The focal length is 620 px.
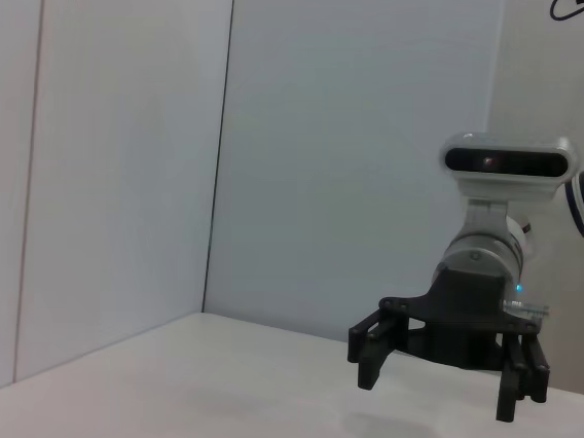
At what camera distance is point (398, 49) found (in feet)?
2.960

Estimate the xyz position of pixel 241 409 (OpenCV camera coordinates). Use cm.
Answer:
(-5.2, 19.3, 63.9)

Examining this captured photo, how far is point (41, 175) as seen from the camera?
0.603m

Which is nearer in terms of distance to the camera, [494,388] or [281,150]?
[494,388]

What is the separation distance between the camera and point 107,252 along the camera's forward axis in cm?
72.3

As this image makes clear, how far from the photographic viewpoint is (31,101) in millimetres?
577

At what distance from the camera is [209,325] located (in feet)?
3.035

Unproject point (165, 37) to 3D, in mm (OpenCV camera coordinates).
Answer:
(-157, -225, 777)

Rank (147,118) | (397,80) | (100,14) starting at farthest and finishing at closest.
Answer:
(397,80) > (147,118) > (100,14)

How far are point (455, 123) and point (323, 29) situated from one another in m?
0.238

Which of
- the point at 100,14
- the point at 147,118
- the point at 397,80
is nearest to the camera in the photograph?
the point at 100,14

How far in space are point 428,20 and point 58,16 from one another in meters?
0.517

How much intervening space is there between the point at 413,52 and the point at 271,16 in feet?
0.715

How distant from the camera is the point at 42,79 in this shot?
58.7 cm

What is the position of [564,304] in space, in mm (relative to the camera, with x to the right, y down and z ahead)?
(804, 253, 1869)

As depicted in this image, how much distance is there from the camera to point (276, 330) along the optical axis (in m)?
0.943

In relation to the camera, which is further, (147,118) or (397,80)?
(397,80)

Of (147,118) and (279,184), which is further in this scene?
(279,184)

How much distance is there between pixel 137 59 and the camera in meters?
0.727

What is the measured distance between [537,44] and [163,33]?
1379mm

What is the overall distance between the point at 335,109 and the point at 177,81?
24.1 cm

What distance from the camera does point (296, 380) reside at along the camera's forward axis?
29.20 inches

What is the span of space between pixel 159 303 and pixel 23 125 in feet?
1.163
